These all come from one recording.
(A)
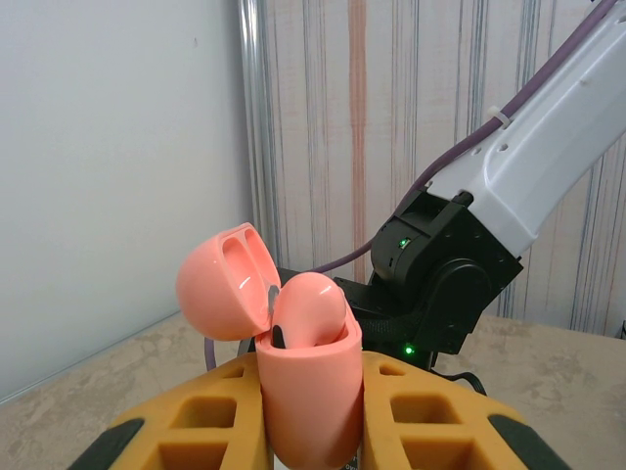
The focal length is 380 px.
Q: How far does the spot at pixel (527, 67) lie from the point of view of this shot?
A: 61.8 cm
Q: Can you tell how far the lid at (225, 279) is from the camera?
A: 7.4 cm
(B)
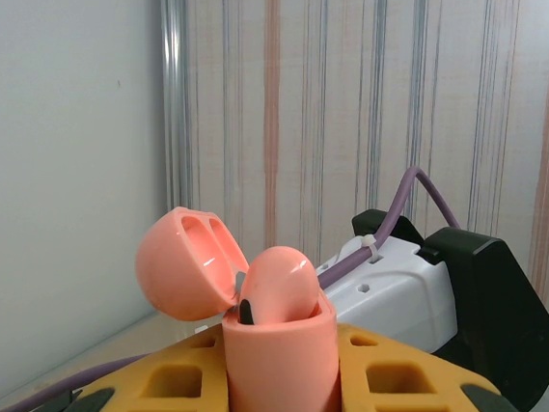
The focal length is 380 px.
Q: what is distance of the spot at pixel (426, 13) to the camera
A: 67.1 cm
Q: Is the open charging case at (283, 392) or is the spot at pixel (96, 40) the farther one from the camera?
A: The spot at pixel (96, 40)
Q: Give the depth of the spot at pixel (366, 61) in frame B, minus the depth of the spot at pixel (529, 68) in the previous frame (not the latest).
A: 11.0 cm
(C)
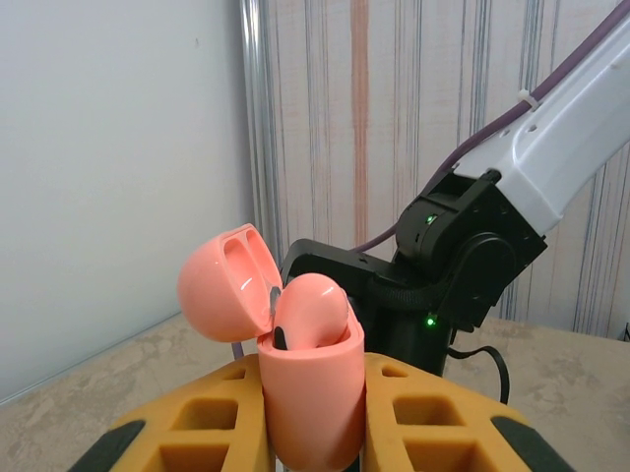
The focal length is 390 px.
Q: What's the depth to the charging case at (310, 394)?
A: 7.1 cm
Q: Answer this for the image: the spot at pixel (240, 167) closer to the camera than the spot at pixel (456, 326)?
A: No
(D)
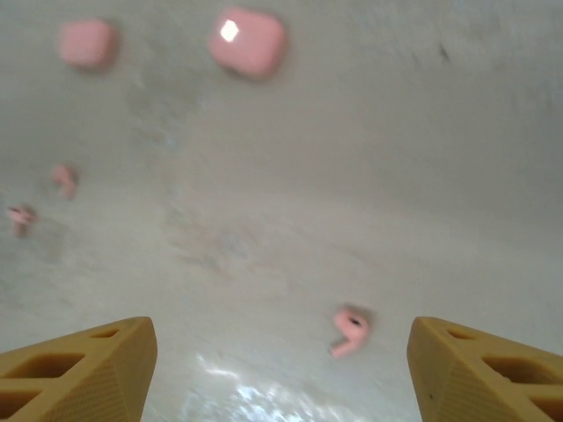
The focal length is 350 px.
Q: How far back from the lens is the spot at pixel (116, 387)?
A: 7.4 cm
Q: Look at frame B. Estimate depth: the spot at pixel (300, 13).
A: 76.6 cm
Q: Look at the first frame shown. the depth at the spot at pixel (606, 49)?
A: 21.2 cm
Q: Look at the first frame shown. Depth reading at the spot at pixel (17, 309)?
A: 57.4 cm
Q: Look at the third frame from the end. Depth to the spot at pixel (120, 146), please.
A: 85.4 cm
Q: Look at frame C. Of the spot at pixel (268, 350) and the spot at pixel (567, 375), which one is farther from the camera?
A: The spot at pixel (567, 375)
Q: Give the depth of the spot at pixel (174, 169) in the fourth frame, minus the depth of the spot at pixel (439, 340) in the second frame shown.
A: 9.0 cm
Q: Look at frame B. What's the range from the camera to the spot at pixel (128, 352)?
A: 71.9 cm
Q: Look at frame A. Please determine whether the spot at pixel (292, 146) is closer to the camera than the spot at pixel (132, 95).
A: No
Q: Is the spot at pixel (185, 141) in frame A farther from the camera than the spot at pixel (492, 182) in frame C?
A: Yes
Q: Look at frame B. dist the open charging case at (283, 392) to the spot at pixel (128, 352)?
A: 75.7 cm
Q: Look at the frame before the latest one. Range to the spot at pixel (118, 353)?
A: 59.8 cm
